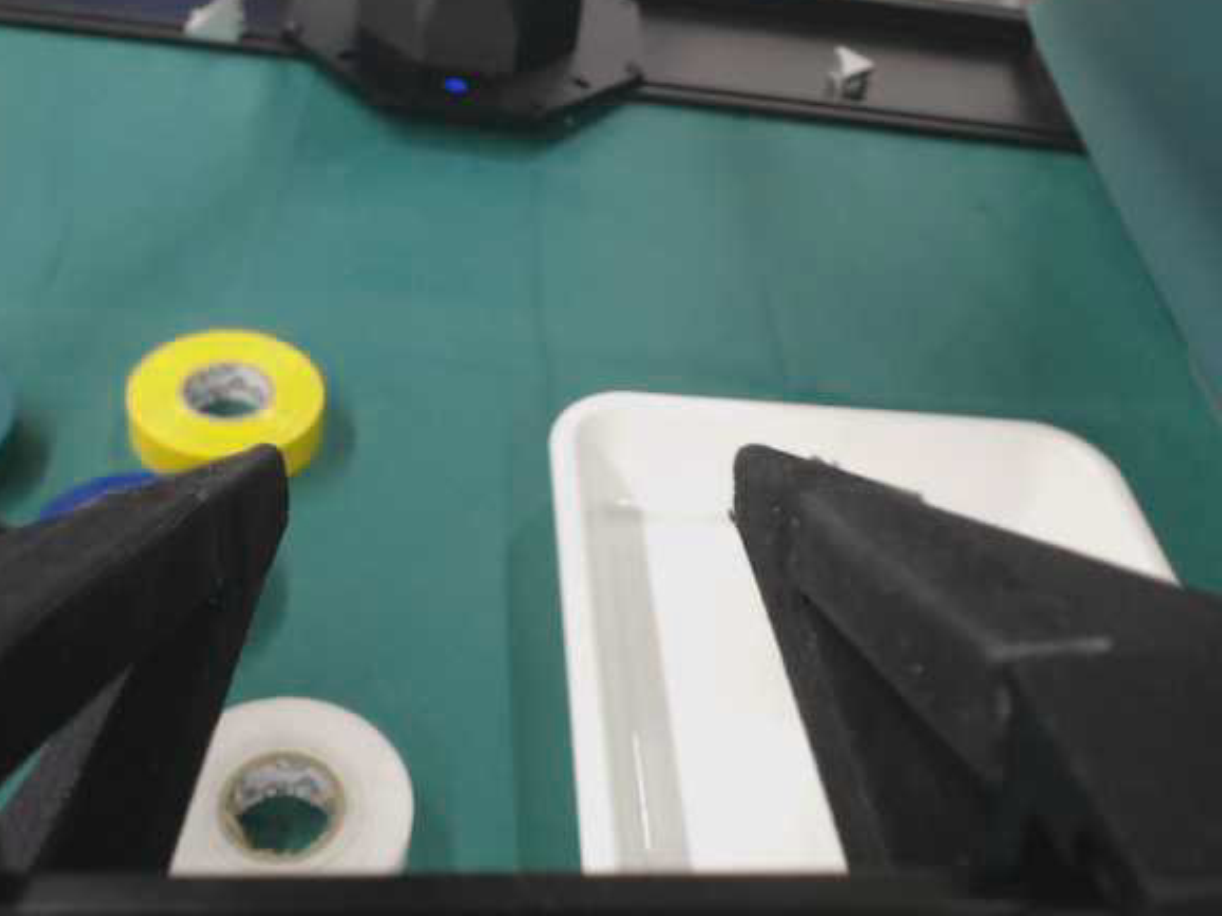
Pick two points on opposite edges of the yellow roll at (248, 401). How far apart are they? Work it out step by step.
Real size ≈ 7.1 cm
Endpoints: (127, 399), (323, 403)
Size in pixels = sqrt((323 - 127)^2 + (403 - 399)^2) = 196 px
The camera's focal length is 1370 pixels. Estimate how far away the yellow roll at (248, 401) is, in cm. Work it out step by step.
Depth = focal length * real size / size in pixels = 1370 * 7.1 / 196 = 49.6 cm
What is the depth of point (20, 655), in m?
0.09
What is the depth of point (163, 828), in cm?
12.2
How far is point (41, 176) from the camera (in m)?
0.64
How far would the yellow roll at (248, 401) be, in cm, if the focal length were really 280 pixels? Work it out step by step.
Depth = focal length * real size / size in pixels = 280 * 7.1 / 196 = 10.1 cm
